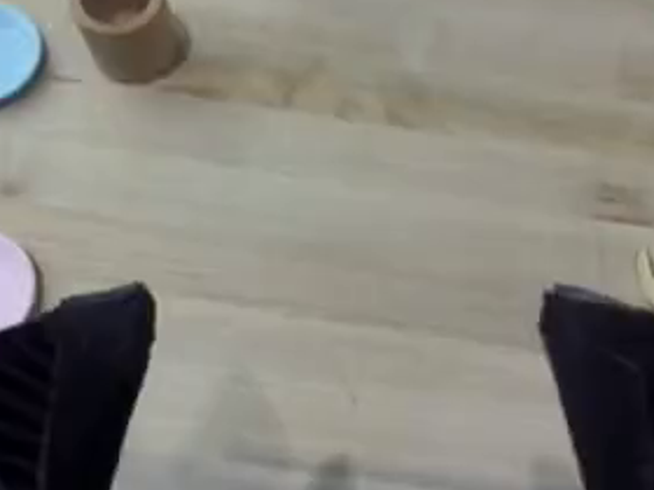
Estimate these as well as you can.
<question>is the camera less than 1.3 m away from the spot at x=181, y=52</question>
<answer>Yes.</answer>
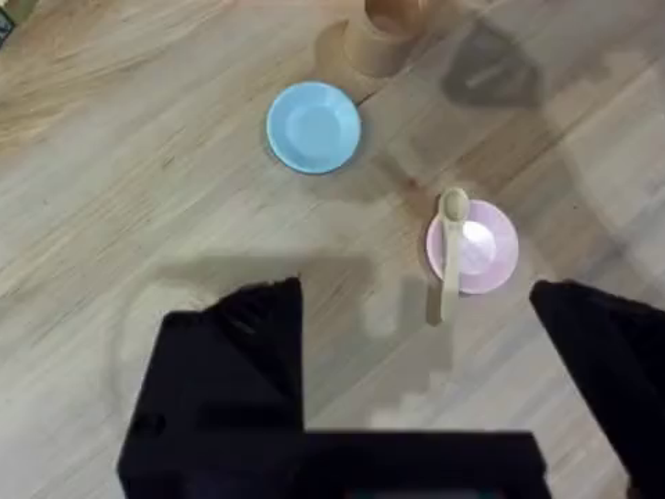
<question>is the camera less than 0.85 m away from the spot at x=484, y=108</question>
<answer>Yes.</answer>
